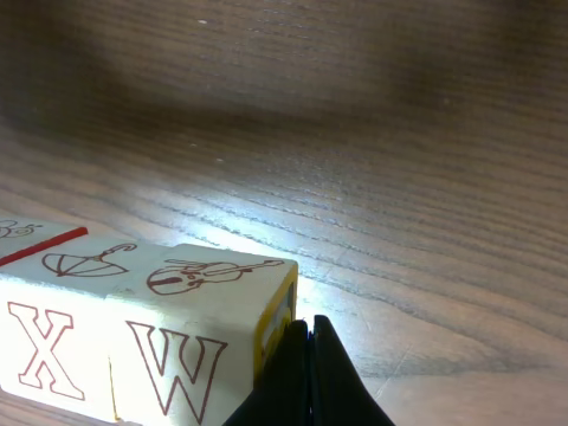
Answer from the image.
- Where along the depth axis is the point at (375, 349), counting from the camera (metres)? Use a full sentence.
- From where the picture was taken, the point at (375, 349) is about 0.179 metres away.
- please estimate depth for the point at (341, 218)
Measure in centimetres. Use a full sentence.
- In camera coordinates, the point at (341, 218) has a depth of 16.9 centimetres.
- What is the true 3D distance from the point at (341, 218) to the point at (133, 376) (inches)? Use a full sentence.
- The Euclidean distance from the point at (341, 218) to the point at (133, 376) measures 4.3 inches.
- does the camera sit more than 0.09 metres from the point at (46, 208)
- Yes.
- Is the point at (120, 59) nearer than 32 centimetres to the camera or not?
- Yes.
